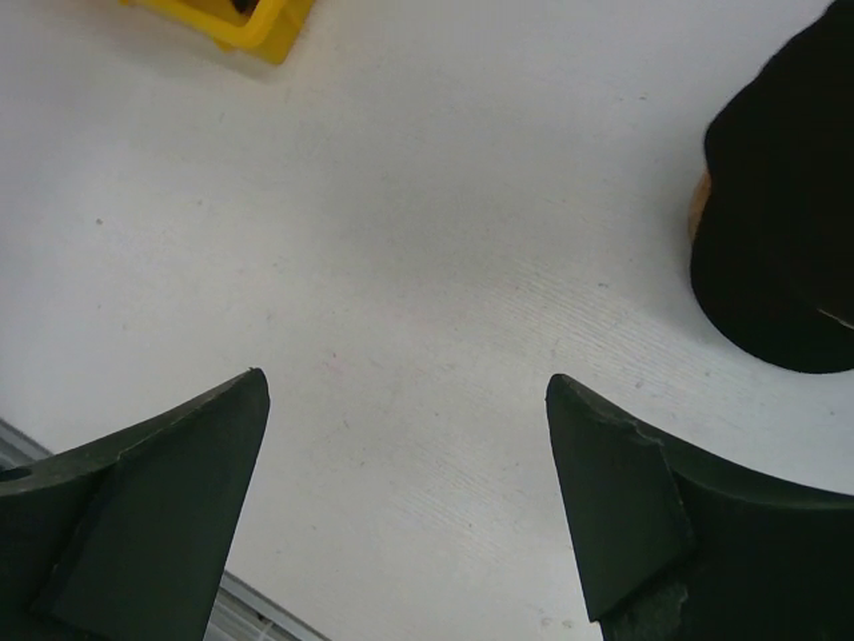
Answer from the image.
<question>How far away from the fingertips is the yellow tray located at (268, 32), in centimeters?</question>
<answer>38.9</answer>
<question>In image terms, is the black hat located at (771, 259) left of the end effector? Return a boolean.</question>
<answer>False</answer>
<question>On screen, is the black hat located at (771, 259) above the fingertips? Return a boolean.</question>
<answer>True</answer>
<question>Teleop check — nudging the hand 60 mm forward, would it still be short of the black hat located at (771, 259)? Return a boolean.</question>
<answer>True</answer>
